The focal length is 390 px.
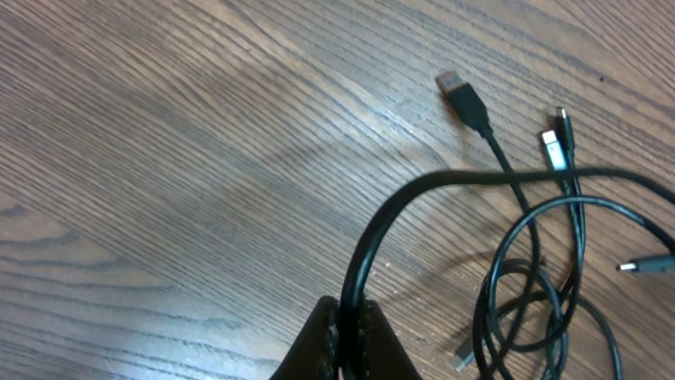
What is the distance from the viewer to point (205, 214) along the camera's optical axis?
0.240 m

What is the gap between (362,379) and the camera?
68 millimetres

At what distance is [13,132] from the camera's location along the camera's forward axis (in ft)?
0.732

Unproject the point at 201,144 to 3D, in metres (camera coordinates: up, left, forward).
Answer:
(0.027, 0.080, 0.234)

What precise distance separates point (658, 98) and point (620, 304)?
0.152m

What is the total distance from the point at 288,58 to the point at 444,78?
0.099m

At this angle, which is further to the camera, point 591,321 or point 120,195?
point 591,321

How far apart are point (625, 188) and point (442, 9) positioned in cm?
18.2

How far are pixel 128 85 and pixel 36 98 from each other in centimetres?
4.9

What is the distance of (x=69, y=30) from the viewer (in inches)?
8.64

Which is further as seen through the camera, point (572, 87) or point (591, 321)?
point (591, 321)

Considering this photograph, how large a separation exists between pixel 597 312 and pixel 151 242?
1.015ft

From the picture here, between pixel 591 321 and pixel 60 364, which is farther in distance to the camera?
pixel 591 321

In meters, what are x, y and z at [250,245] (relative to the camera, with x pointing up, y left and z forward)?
(-0.034, 0.053, 0.245)

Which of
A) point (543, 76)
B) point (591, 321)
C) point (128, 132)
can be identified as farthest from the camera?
point (591, 321)

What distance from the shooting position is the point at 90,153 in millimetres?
229

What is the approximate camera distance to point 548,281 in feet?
0.871

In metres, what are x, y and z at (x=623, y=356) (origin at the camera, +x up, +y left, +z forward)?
(-0.125, -0.216, 0.285)

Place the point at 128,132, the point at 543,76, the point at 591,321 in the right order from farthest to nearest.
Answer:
the point at 591,321 > the point at 543,76 > the point at 128,132

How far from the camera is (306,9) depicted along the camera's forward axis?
0.759 feet

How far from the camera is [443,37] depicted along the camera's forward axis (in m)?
0.242

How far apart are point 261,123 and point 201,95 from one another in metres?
0.038

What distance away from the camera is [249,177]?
0.786 ft
